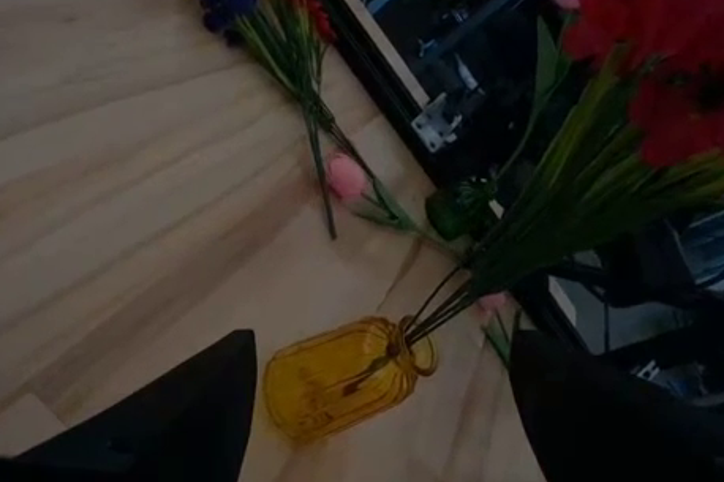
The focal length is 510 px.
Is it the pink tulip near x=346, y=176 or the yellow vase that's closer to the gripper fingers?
The yellow vase
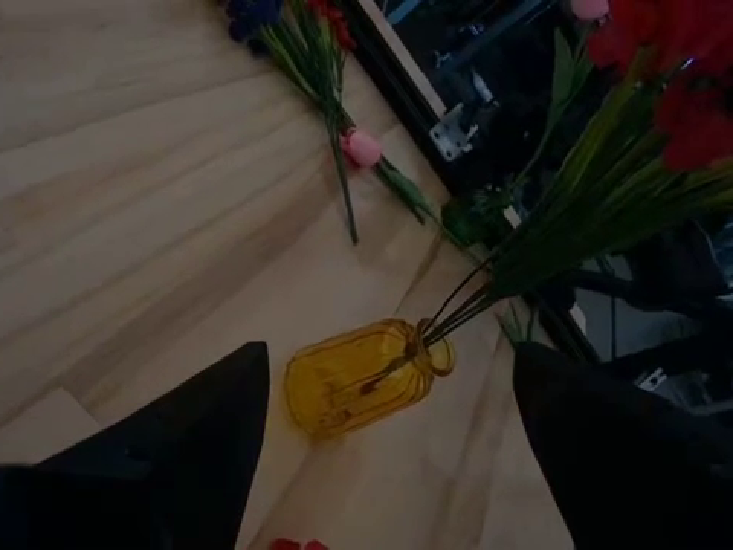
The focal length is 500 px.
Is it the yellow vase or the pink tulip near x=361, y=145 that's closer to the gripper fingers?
The yellow vase
